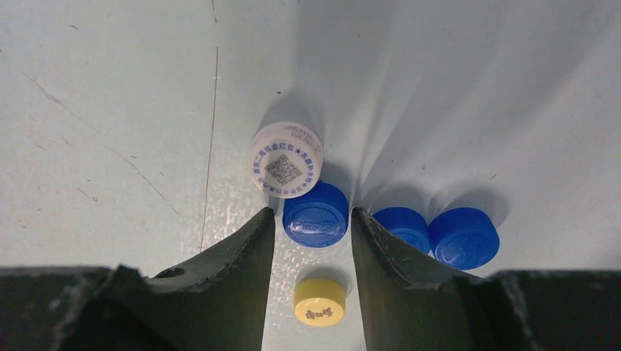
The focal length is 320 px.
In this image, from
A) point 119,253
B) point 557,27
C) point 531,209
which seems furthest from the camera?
point 119,253

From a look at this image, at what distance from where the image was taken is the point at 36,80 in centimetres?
12.1

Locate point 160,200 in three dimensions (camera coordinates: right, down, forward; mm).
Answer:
(-74, 12, 152)

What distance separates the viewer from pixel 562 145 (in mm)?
126

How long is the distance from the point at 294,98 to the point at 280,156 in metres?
0.023

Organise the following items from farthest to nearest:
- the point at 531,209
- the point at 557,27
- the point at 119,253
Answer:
the point at 119,253, the point at 531,209, the point at 557,27

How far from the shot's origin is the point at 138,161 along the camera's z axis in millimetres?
140

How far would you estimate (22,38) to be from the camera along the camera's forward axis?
0.371ft

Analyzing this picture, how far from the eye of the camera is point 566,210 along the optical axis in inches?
5.65

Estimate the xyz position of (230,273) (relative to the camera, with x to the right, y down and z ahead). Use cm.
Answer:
(-2.0, 2.4, 7.6)

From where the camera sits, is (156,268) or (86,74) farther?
(156,268)

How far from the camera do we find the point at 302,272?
0.577 feet

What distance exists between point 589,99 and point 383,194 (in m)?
0.084

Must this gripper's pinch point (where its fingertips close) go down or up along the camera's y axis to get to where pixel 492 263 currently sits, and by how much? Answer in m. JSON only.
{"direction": "down", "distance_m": 0.028}

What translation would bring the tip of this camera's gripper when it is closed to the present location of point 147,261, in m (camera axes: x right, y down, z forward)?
(-0.093, 0.031, 0.028)

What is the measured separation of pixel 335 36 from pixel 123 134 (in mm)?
97

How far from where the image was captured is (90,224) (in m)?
0.163

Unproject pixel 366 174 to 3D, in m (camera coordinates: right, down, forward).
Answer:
(0.023, -0.001, 0.138)

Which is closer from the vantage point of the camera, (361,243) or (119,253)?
(361,243)

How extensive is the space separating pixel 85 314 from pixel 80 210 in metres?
0.156

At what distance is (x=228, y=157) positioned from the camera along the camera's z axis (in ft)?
0.448

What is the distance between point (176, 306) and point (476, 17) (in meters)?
0.117

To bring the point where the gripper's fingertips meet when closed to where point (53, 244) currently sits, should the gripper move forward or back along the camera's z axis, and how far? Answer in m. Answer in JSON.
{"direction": "forward", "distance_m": 0.024}

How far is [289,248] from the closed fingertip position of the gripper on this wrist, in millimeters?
29

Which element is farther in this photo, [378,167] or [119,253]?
[119,253]

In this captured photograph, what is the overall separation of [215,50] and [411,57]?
0.228 ft

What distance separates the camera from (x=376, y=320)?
8.9cm
